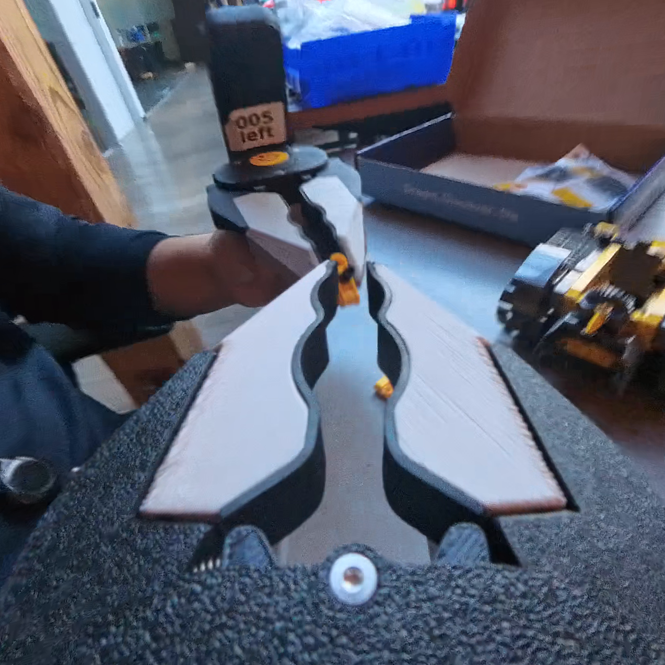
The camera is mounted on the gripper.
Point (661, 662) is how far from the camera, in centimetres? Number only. 4.5
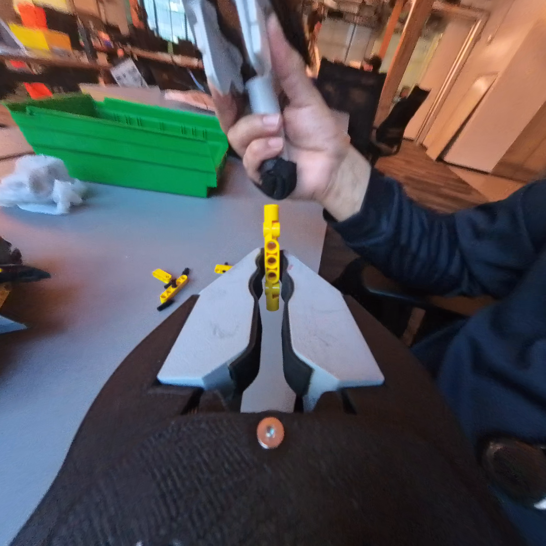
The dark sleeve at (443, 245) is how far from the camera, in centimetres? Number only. 29.4
